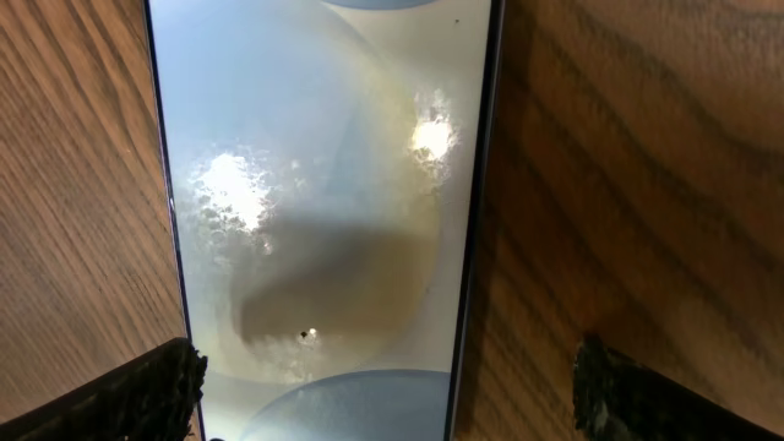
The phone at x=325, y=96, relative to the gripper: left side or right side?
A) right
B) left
B) left
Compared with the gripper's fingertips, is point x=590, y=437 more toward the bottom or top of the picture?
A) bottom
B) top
A) bottom
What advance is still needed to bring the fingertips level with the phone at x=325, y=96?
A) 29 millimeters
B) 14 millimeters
B) 14 millimeters
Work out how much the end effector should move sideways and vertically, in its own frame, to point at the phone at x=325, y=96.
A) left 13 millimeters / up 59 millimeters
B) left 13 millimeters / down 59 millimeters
A) left 13 millimeters / up 59 millimeters
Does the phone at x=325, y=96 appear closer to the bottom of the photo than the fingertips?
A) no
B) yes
A) no
